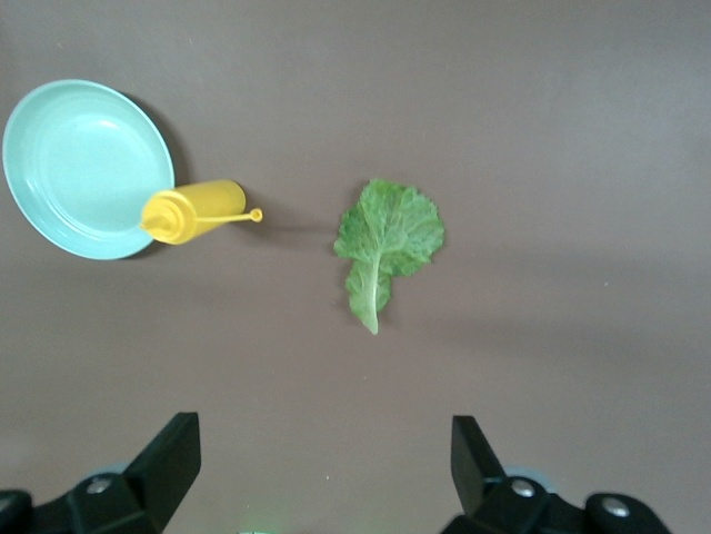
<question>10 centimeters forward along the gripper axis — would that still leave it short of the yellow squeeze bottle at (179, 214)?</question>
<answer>Yes.</answer>
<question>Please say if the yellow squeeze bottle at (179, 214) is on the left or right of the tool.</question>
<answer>Left.</answer>
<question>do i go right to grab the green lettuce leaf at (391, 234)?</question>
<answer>Yes.</answer>
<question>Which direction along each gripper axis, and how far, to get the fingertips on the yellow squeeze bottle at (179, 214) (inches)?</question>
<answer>Left by 5.5 inches, up by 3.2 inches, forward by 8.3 inches.</answer>
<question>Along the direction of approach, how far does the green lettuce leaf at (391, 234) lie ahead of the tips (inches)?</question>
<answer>13.1 inches.</answer>
